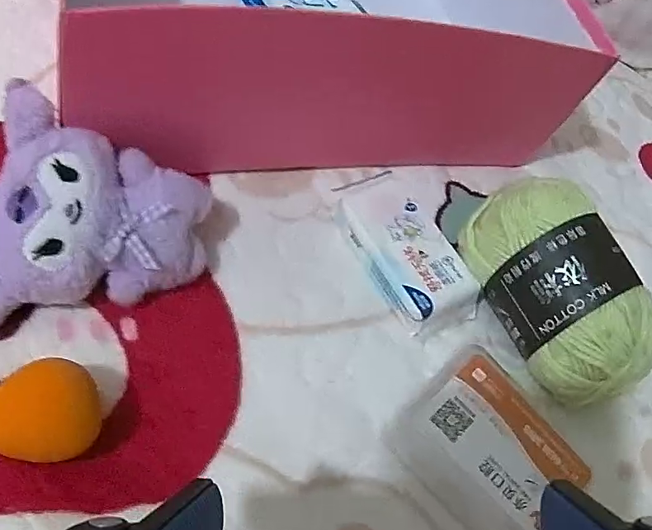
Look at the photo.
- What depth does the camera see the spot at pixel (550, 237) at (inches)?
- 10.8 in
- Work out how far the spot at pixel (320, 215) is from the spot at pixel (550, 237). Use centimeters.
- 11.9 cm
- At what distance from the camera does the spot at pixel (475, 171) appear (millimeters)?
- 379 mm
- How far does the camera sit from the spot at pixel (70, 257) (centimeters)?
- 23.8 cm
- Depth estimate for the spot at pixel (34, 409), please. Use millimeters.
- 202 mm
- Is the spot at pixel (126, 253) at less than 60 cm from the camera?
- yep
